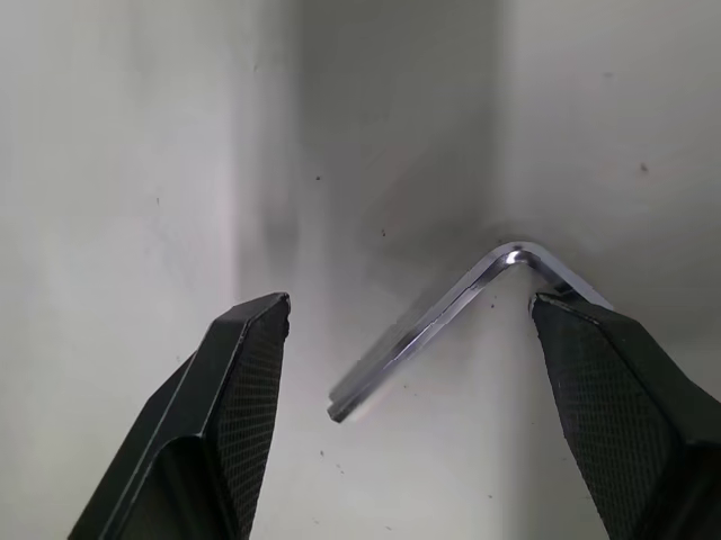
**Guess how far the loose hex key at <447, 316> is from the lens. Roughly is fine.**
The depth is 11 cm.

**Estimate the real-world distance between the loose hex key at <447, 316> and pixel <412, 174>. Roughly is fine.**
That's roughly 4 cm.

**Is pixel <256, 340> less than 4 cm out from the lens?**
Nope

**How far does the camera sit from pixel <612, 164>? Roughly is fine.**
It's roughly 9 cm from the lens.

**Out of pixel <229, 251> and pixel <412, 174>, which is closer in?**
It looks like pixel <412, 174> is nearer.

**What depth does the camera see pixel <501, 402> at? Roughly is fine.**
It's about 11 cm away.

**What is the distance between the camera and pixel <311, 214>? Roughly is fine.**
12 cm or so.

